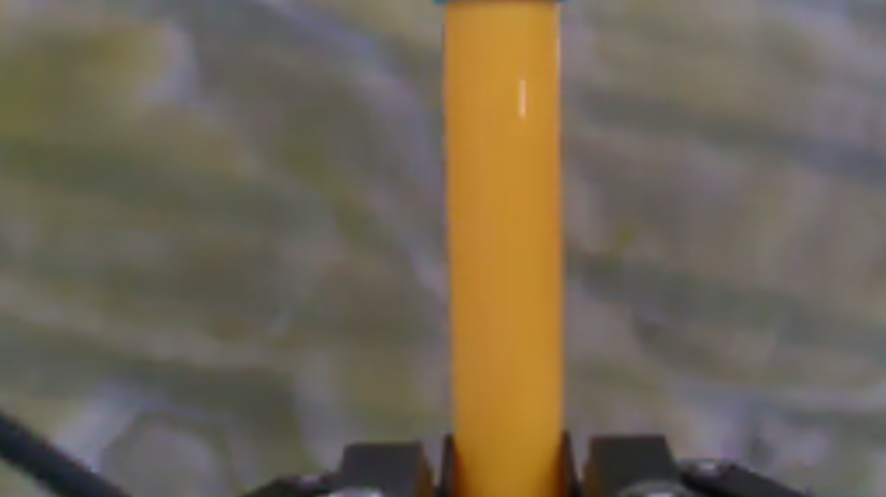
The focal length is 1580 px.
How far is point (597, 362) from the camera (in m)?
0.34
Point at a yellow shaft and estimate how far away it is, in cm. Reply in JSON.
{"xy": [506, 145], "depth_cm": 16.0}
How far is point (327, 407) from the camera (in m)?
0.32
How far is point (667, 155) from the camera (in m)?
0.36
